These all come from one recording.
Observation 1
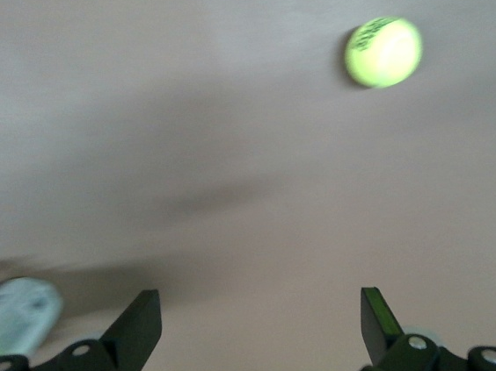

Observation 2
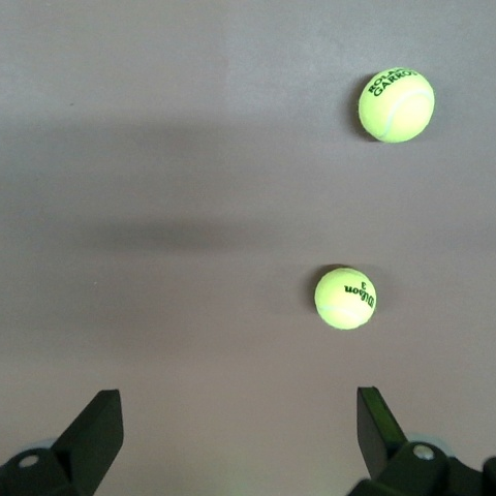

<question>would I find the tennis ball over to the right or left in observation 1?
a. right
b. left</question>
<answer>a.</answer>
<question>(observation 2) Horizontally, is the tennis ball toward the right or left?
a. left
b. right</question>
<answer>b.</answer>
